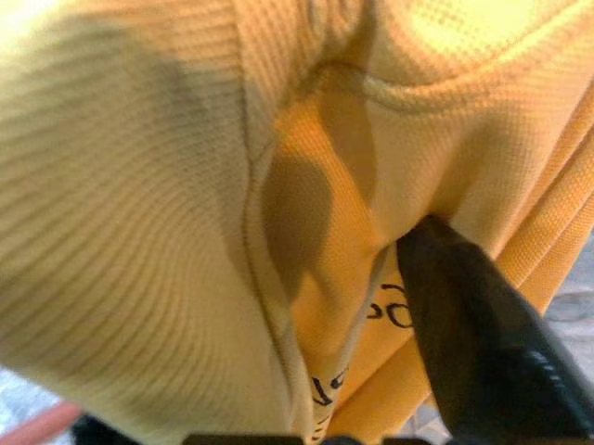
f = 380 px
How far does the camera sit from the spot at 302,193? No need to be exact. Spell it out. -> Eight centimetres.
How far does the camera sit from the spot at 337,252? No need to be exact. Spell it out. -> Nine centimetres.
How far does the camera sit from the spot at 451,232? No need to be exact. Spell it out. -> Eight centimetres.
How far does the camera sit from the spot at 520,100? No need to be exact. Spell it out. -> Six centimetres.
